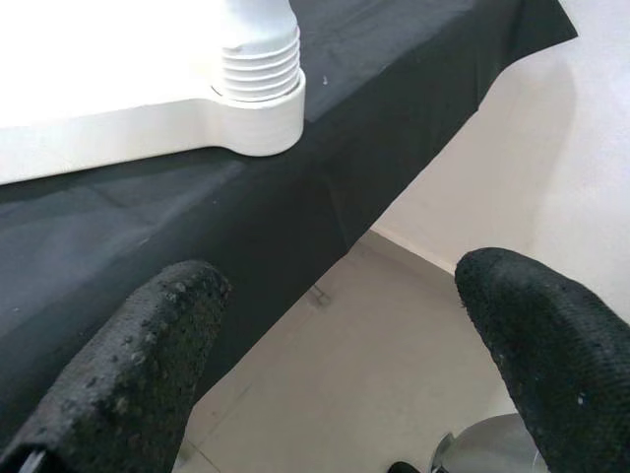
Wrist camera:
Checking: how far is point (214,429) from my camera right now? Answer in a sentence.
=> In this image, the depth of point (214,429) is roughly 0.803 metres.
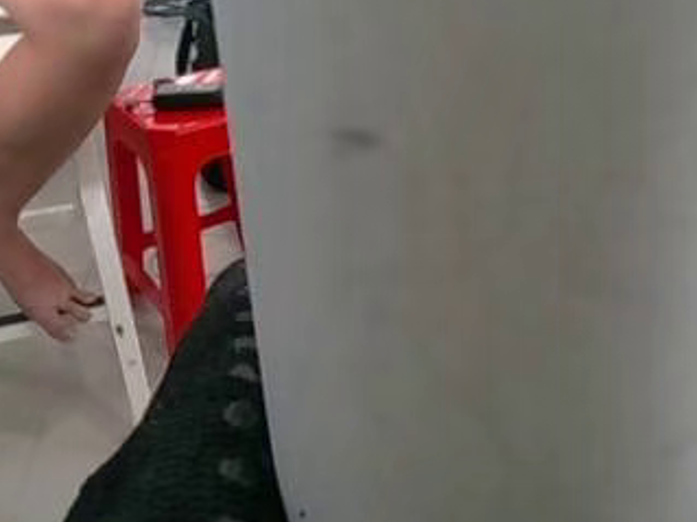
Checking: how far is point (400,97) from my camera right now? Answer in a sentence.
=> In this image, the depth of point (400,97) is roughly 0.053 metres.
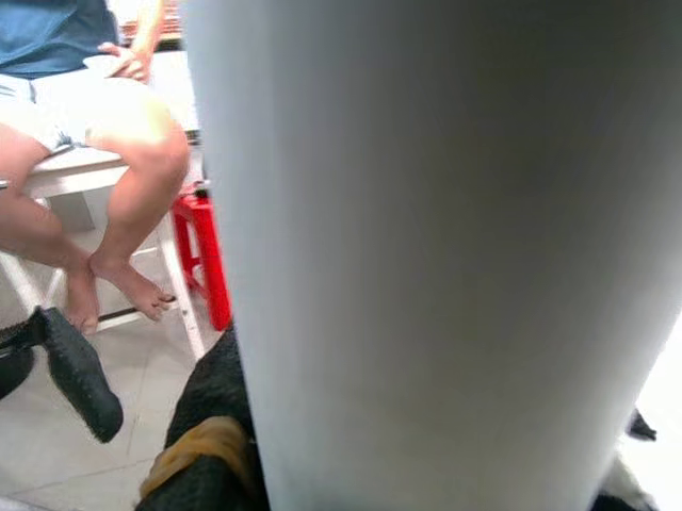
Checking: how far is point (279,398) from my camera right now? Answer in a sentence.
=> In this image, the depth of point (279,398) is roughly 0.062 metres.
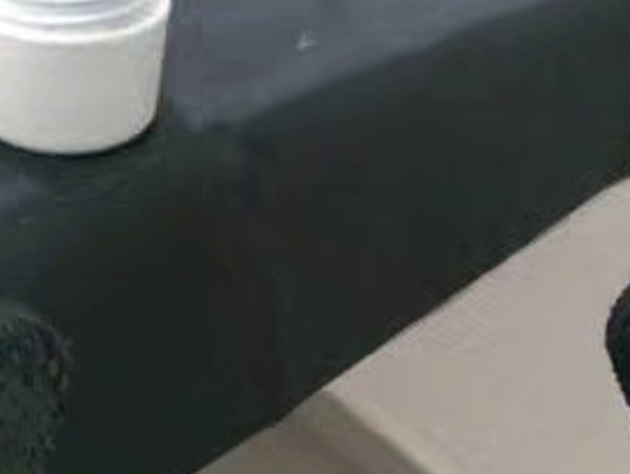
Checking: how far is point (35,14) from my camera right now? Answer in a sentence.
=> In this image, the depth of point (35,14) is roughly 0.238 metres.
